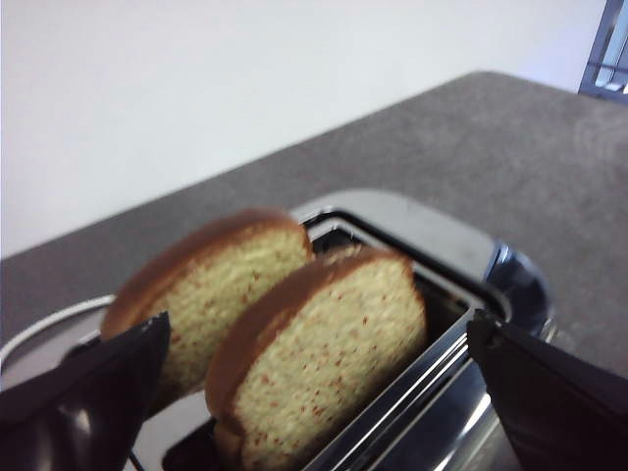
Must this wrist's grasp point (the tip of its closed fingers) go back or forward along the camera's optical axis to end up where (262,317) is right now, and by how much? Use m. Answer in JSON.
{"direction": "forward", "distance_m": 0.026}

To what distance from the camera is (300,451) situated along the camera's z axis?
17.0 cm

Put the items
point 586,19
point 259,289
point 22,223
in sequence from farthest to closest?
point 586,19 > point 22,223 > point 259,289

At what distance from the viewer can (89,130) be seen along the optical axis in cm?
53.2

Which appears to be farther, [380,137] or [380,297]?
[380,137]

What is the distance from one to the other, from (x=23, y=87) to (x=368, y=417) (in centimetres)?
50.1

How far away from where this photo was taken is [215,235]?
0.20 meters

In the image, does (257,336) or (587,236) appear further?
(587,236)

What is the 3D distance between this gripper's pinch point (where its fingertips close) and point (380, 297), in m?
0.06

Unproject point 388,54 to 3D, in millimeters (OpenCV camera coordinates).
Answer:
(120, -328, 804)

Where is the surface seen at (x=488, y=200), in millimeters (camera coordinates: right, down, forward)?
(226, -48, 605)

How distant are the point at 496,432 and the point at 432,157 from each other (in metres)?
0.56

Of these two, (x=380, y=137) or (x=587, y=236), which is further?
(x=380, y=137)

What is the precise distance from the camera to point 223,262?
19.4cm

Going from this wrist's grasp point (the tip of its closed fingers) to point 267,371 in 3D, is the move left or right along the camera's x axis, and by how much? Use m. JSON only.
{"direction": "left", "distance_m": 0.018}

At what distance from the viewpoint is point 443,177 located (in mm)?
654

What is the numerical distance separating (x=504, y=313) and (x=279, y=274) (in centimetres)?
10.7

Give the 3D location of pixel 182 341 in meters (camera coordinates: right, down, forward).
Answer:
(-0.059, 0.045, 0.188)

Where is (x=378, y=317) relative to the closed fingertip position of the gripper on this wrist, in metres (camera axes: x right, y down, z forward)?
(0.024, 0.007, 0.054)

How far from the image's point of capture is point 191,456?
0.530ft

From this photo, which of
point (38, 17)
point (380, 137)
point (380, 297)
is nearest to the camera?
point (380, 297)

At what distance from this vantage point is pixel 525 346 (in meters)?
0.10

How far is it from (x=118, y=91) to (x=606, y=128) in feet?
2.51

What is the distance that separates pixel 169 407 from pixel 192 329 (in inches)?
1.25

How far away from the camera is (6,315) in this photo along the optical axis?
466 mm

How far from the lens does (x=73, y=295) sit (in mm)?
484

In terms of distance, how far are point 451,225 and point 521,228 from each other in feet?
1.11
